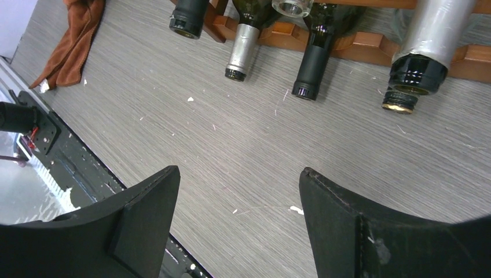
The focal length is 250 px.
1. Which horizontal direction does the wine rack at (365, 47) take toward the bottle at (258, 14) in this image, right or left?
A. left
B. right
A.
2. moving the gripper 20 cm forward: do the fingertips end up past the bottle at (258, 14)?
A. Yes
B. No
B.
